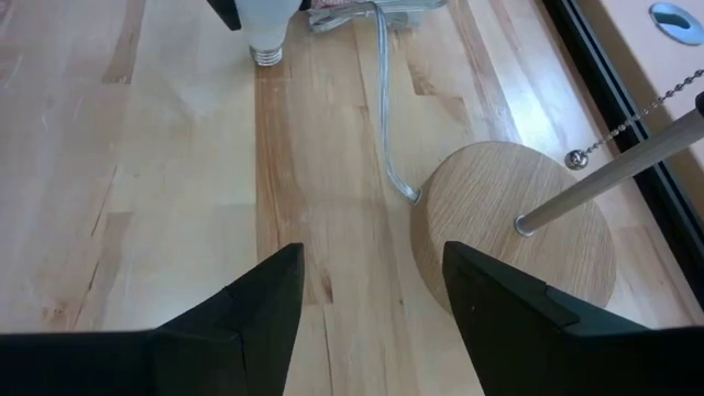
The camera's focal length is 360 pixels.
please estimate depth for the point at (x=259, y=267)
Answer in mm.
Close to 85 millimeters.
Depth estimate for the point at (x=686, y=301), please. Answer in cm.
Looks like 27.5 centimeters.
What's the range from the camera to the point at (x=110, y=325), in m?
That's 0.198 meters.
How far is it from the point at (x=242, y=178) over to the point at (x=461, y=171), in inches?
Close to 6.0 inches.
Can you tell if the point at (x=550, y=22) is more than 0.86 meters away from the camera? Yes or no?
No.
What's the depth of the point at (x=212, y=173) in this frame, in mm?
Approximately 249 millimeters.
